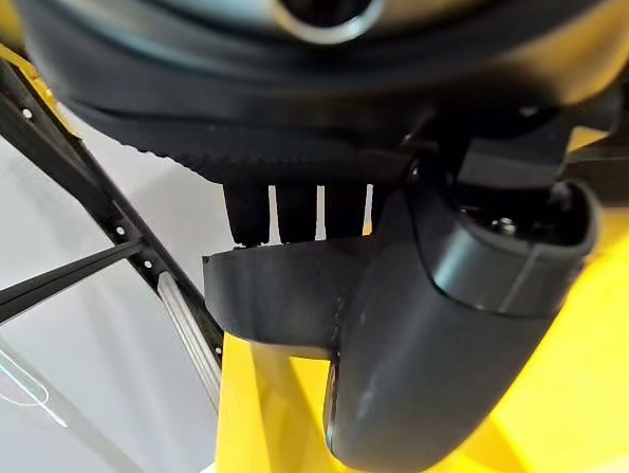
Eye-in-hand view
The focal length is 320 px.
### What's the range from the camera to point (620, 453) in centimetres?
12.5 cm

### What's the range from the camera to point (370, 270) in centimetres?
7.3 cm

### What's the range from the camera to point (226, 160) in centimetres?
7.0 cm

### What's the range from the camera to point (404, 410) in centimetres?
7.1 cm

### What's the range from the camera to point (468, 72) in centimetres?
4.7 cm

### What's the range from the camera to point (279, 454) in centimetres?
14.4 cm

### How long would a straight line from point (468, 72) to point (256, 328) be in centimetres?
8.2 cm

